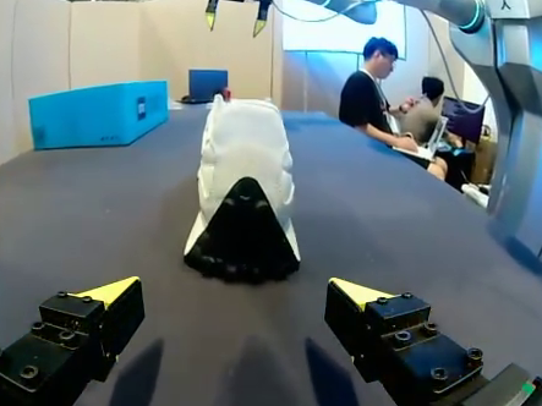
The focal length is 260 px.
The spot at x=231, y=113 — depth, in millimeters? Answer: I'd estimate 151mm.
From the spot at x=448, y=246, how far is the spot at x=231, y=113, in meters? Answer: Close to 0.261m.
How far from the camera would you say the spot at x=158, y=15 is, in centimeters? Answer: Maybe 203.5cm.
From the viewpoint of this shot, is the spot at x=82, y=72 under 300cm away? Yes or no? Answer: Yes
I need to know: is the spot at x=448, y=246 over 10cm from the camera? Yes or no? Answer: Yes
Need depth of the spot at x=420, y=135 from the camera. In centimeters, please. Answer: 175.3cm, roughly.
